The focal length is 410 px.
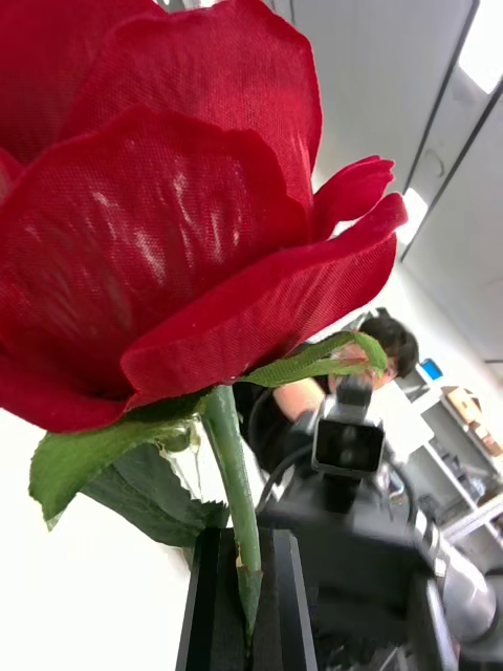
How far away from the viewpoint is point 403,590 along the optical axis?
0.235m

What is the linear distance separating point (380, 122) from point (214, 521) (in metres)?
4.259

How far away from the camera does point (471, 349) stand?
5081 mm

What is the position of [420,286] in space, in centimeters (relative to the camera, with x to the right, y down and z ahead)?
(218.5, -62.5, 522.4)

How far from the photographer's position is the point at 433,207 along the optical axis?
383.1cm

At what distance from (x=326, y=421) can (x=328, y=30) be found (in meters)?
4.204

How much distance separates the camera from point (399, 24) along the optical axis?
2.718 metres

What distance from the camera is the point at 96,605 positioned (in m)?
0.446

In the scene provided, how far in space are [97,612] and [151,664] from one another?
0.290 ft

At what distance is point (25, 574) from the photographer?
40.1 centimetres

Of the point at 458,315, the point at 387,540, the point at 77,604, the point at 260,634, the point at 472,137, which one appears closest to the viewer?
the point at 260,634

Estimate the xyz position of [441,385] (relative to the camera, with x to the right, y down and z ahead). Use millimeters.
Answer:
(2400, 620, 5108)

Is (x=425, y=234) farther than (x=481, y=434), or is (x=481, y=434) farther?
(x=481, y=434)

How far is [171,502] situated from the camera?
0.096 metres

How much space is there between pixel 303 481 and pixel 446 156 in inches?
139.56

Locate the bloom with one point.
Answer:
(158, 210)

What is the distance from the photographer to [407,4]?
2556mm

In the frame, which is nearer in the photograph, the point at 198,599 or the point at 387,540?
the point at 198,599
